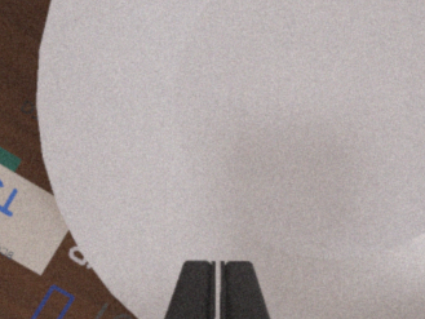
- What is the direct line distance between point (x=5, y=4) and the plate at (x=346, y=84)?
- About 12.1 cm.
- Depth of point (x=74, y=152) from the viewer?
- Somewhere near 21.2 cm.
- What's the depth of the plate at (x=346, y=84) in this frame?
- Maybe 22.0 cm.
- the camera and point (x=330, y=172) less than 45 cm apart?
- Yes.
- Please tell me the depth of point (x=107, y=233) as seen from the camera.
- It's roughly 21.9 cm from the lens.
